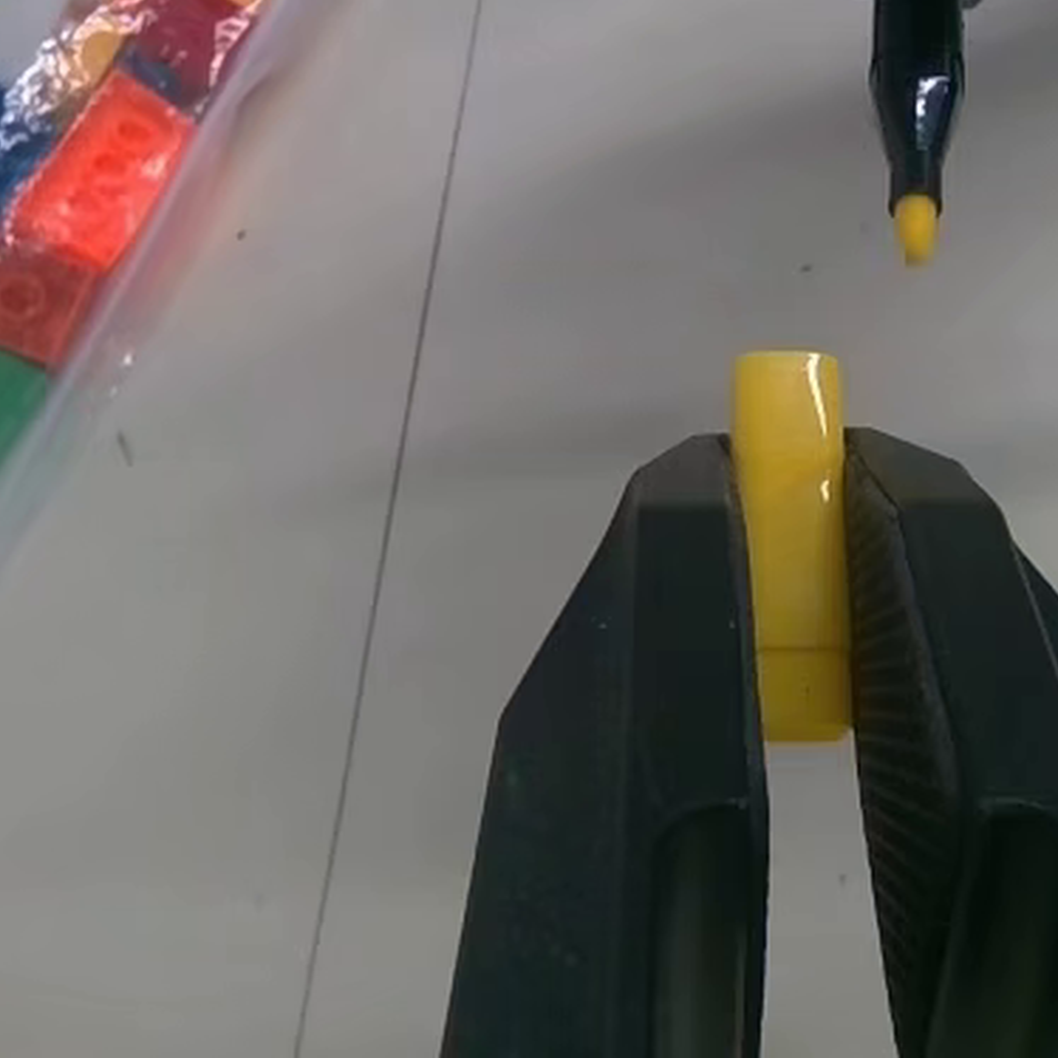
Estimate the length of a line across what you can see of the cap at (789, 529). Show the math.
True size ≈ 3.2 cm
Edges: (784, 351), (796, 741)
Apparent size = √((796 − 784)² + (741 − 351)²) = 390 px
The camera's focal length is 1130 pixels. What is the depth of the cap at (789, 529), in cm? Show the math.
Depth = focal length × true size / apparent size = 1130 × 3.2 / 390 = 9.3 cm
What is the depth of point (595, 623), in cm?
7.2
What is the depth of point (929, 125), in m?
0.103
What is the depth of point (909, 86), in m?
0.105
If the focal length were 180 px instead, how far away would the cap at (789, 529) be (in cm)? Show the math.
Depth = focal length × true size / apparent size = 180 × 3.2 / 390 = 1.5 cm
